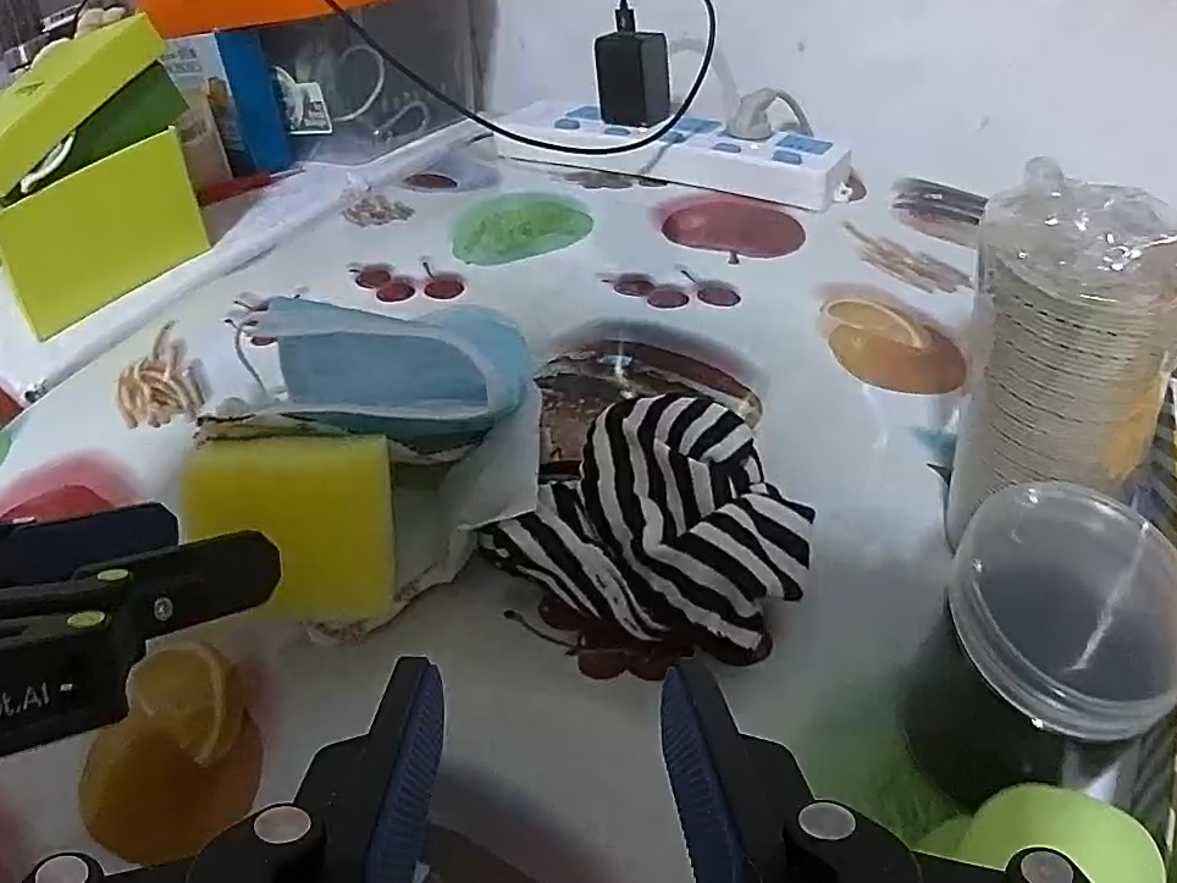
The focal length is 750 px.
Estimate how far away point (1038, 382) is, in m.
0.17
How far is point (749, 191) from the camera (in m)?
0.44
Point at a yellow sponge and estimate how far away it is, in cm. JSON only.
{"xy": [315, 495], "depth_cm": 19.2}
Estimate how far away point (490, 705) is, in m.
0.20
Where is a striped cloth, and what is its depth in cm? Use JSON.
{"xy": [668, 534], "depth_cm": 19.0}
